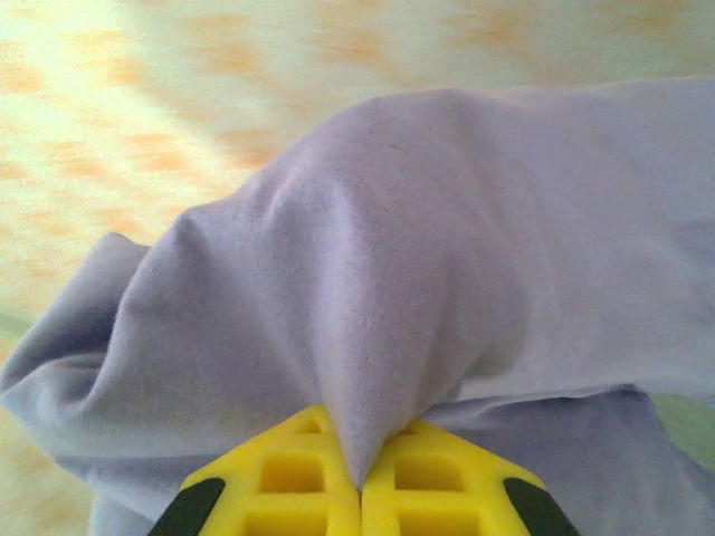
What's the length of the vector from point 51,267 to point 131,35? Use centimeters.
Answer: About 43.0 centimeters
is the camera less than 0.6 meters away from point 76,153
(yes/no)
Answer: Yes
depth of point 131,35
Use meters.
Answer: About 0.313 meters
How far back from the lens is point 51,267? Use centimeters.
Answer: About 60.5 centimeters
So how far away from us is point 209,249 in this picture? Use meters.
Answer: About 0.097 meters
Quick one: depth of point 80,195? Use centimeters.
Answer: About 47.1 centimeters
